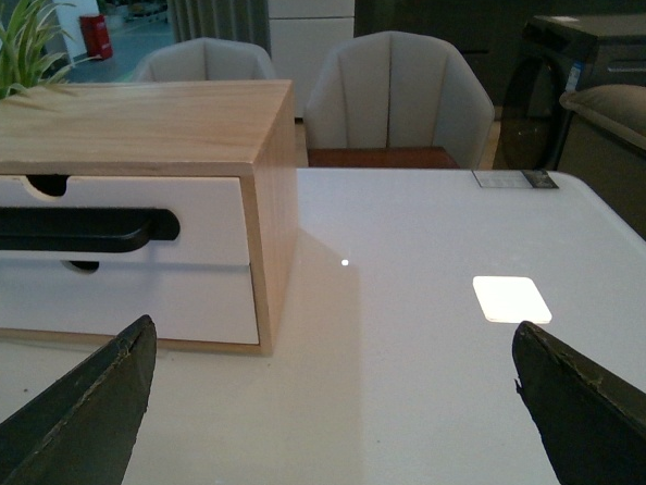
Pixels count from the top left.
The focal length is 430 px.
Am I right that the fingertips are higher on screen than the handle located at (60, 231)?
No.
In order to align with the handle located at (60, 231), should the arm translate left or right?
Going by the photo, left.
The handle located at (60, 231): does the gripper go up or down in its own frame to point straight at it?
Move the gripper down.
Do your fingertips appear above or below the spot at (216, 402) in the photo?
The fingertips appear above the spot at (216, 402) in the photo.
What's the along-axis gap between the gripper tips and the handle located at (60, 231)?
Close to 21.7 cm.
